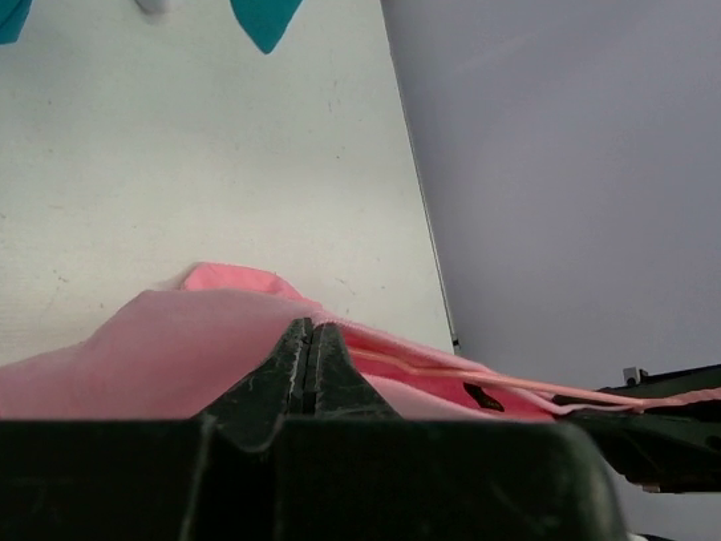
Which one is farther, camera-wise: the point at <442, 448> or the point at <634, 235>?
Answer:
The point at <634, 235>
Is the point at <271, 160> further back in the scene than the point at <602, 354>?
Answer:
No
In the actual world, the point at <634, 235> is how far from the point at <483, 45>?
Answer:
About 369 mm
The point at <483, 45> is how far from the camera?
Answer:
About 826 mm
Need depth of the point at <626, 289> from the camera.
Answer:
About 722 mm
